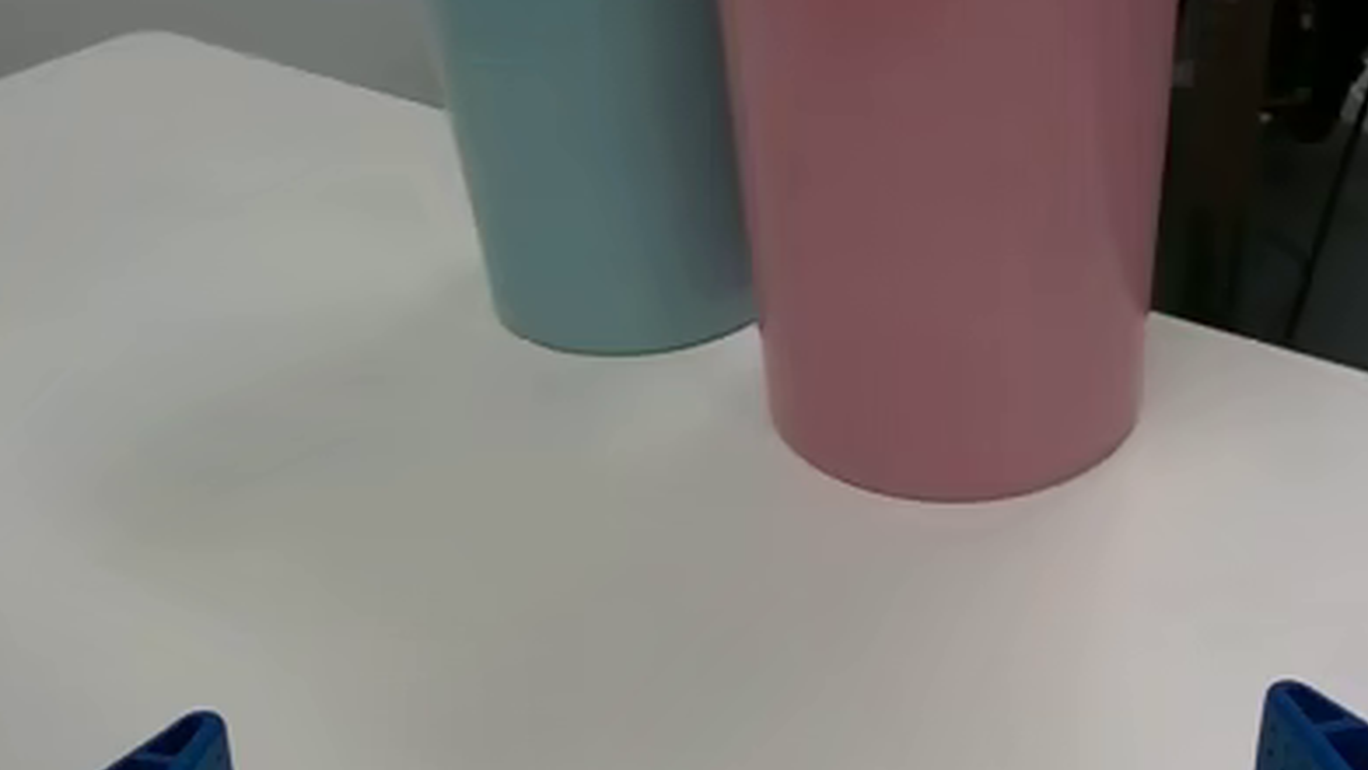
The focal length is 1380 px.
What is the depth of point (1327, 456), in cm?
50.3
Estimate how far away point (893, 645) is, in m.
0.443
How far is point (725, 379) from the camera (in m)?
0.583
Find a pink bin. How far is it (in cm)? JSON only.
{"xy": [953, 71], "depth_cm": 40.9}
